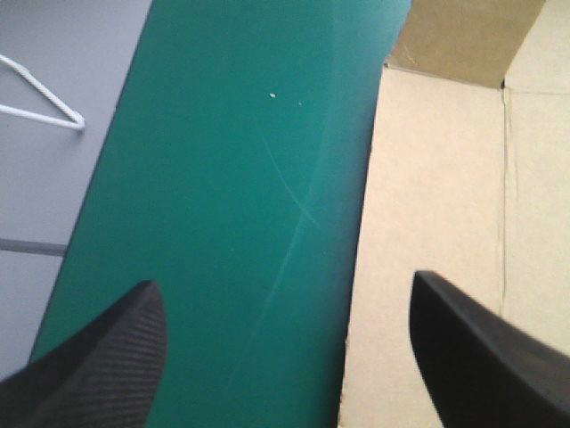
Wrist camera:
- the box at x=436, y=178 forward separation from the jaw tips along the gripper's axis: 0.213m
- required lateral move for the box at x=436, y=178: Right
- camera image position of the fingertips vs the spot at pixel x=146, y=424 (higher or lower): Higher
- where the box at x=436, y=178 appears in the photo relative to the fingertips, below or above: Above
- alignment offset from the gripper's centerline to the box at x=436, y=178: 0.117m to the right / 0.037m down
